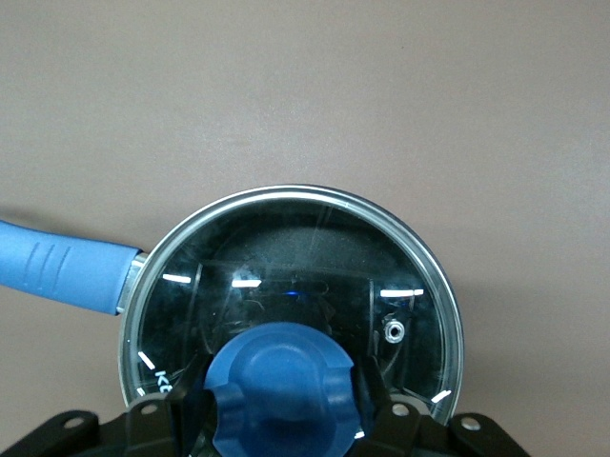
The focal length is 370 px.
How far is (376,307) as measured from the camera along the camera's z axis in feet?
0.611

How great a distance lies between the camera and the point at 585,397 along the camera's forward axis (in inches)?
10.33

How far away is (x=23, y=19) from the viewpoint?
26.2 cm

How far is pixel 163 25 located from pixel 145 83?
43 millimetres

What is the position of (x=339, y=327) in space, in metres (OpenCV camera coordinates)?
(0.016, 0.047, 0.183)

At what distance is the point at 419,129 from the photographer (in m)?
0.257

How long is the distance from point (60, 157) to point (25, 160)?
0.087 feet

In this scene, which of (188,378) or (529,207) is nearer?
(188,378)

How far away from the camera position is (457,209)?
259mm

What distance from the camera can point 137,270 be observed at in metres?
0.196

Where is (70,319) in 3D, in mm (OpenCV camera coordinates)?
(-177, 64, 272)

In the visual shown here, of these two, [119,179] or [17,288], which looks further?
[119,179]

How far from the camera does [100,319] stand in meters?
0.271

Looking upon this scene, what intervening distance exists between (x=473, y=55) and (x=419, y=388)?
0.221m

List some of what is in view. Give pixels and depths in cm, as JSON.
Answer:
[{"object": "blue knob", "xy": [281, 375], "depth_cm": 13.7}]

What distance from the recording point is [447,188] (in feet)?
0.848

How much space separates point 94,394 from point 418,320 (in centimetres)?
24.6

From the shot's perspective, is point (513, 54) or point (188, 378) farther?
point (513, 54)
